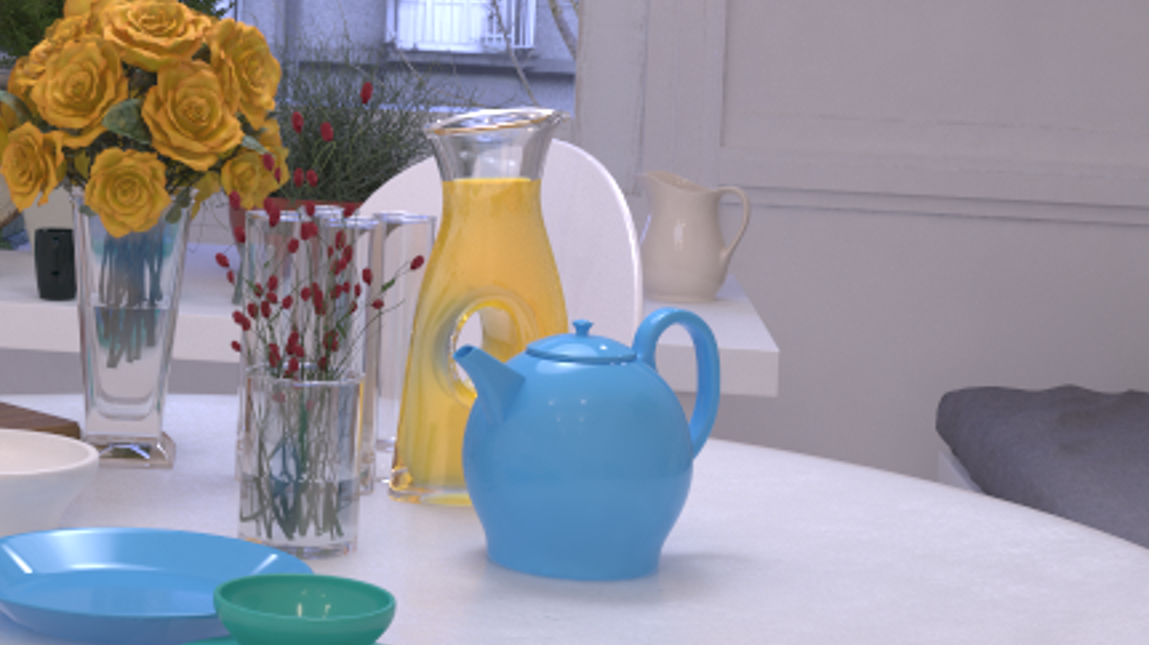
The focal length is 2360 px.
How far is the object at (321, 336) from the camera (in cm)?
144.1
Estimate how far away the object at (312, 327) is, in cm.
165.9
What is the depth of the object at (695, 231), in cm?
291.1
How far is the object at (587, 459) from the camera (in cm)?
144.5
